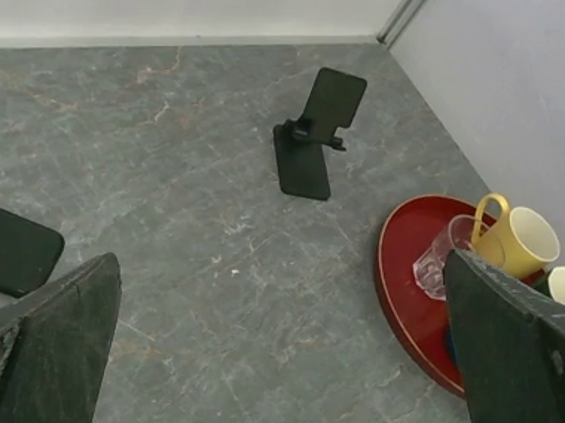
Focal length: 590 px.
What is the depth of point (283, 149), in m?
0.78
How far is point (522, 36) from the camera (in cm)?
90.6
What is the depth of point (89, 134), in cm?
66.6
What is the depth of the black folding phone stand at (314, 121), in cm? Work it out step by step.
Real size ≈ 16.6 cm
Edges: (290, 195), (332, 69)
Size in the image = sqrt((332 - 290)^2 + (195 - 69)^2) = 133 px
Distance from the camera = focal length * real size / size in the image = 590 * 16.6 / 133 = 73.6 cm
